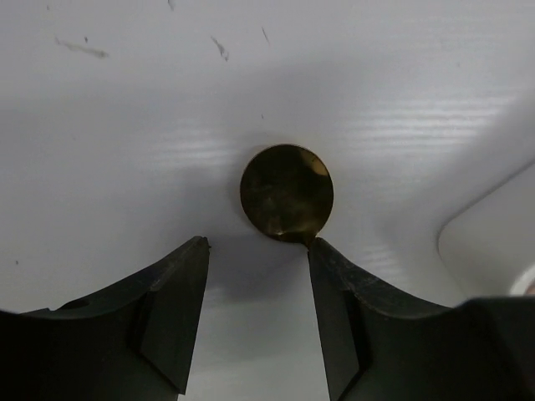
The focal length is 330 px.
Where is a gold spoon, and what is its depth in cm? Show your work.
Position in the image: (287, 194)
Edges: (244, 171), (329, 213)
Apparent span = √((329 − 244)² + (213 − 171)²) = 95 px
Actual span ≈ 4.2 cm
Distance from the camera = focal length × actual span / apparent span = 330 × 4.2 / 95 = 14.6 cm
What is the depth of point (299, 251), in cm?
15.2
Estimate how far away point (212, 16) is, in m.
0.131
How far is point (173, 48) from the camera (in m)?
0.132
